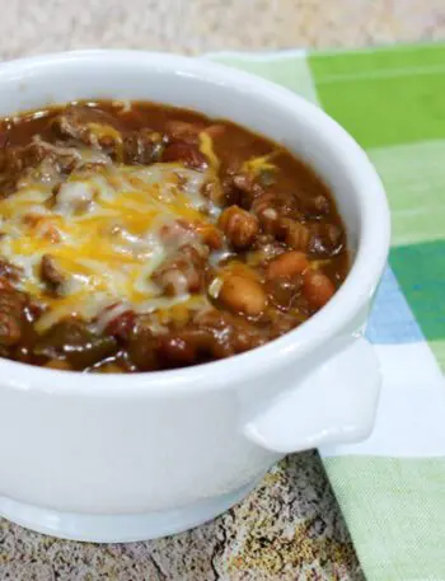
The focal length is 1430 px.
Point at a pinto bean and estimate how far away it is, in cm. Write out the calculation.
Pixel: (243, 295)
Edge pixels: (223, 284), (265, 307)
Span in the image = sqrt((265 - 223)^2 + (307 - 284)^2) = 48 px
True span: about 1.2 cm
Distance = focal length * true span / span in the image = 1430 * 1.2 / 48 = 35.8 cm
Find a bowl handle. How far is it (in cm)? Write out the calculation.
Pixel: (323, 404)
Edge pixels: (257, 444), (378, 369)
Span in the image = sqrt((378 - 257)^2 + (444 - 369)^2) = 142 px
True span: about 3.2 cm
Distance = focal length * true span / span in the image = 1430 * 3.2 / 142 = 32.2 cm
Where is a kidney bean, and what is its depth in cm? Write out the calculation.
Pixel: (239, 226)
Edge pixels: (226, 209), (251, 244)
Span in the image = sqrt((251 - 226)^2 + (244 - 209)^2) = 43 px
True span: about 1.1 cm
Distance = focal length * true span / span in the image = 1430 * 1.1 / 43 = 36.6 cm
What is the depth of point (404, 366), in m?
0.410
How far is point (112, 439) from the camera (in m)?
0.311
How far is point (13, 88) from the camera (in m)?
0.404
